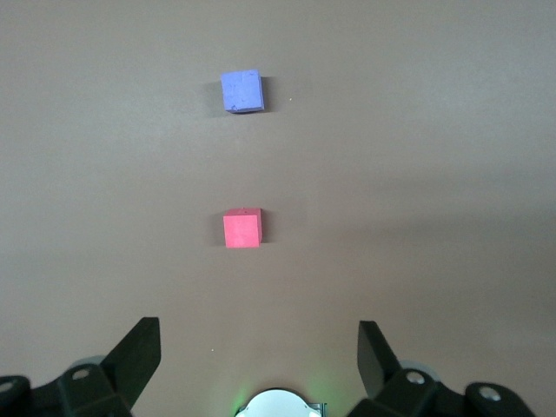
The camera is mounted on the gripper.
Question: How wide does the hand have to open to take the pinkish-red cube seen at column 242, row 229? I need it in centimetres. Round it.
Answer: 7 centimetres wide.

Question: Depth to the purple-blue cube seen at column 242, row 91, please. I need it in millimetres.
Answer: The depth is 550 millimetres.

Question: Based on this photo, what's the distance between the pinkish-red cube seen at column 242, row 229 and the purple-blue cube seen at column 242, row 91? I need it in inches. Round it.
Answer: 9 inches

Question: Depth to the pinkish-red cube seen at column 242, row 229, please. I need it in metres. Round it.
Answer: The camera is 0.60 metres from the pinkish-red cube seen at column 242, row 229.

